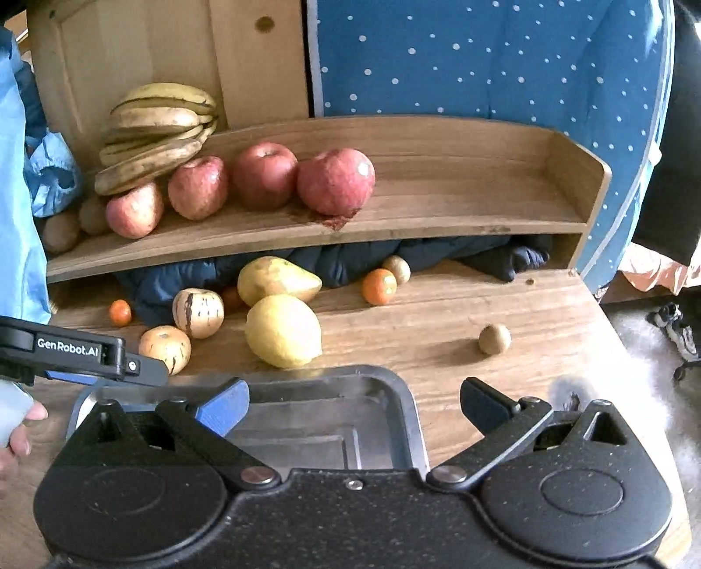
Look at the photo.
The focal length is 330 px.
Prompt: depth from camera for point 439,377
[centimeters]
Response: Roughly 25.3 centimeters from the viewpoint.

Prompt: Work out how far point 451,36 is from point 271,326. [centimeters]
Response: Looks like 32.3 centimeters.

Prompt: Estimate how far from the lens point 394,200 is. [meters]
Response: Estimated at 0.308 meters.

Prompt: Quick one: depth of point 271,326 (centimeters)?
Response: Estimated at 23.6 centimeters.

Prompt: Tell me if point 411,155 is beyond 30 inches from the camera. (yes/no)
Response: no

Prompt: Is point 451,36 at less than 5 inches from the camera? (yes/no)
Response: no

